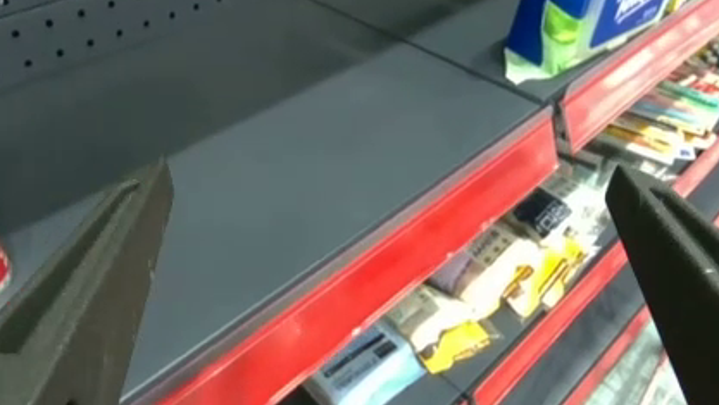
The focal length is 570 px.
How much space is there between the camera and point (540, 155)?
16.31 inches

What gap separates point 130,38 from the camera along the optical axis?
50.0 cm

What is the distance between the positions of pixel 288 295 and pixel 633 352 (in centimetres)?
122.5

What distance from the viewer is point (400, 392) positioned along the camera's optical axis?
27.80 inches

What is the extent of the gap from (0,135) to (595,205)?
0.745 metres

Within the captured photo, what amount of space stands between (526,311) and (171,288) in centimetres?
60.4

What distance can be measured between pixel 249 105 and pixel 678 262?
0.361 meters

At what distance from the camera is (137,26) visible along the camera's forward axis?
19.66 inches

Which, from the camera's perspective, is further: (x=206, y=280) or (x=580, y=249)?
(x=580, y=249)

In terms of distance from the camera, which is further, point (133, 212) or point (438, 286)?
point (438, 286)

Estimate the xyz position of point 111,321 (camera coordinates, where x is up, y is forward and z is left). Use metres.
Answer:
(-0.021, 0.099, 0.044)

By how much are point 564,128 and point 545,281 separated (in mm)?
413

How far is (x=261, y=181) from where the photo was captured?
359 mm

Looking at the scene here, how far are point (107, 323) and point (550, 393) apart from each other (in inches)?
45.17

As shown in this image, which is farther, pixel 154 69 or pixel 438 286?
pixel 438 286

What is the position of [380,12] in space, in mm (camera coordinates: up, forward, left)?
(180, 546, -19)

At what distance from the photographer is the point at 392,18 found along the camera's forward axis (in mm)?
539

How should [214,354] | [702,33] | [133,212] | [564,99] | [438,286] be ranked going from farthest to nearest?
[438,286], [702,33], [564,99], [214,354], [133,212]

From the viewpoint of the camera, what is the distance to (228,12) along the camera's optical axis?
553 mm

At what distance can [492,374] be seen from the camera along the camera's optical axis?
0.734 metres

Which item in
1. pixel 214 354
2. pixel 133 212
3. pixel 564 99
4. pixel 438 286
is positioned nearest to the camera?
pixel 133 212

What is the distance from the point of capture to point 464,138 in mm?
388

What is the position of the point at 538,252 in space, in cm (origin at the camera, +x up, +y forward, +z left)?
(-7.0, 79.0, -24.5)
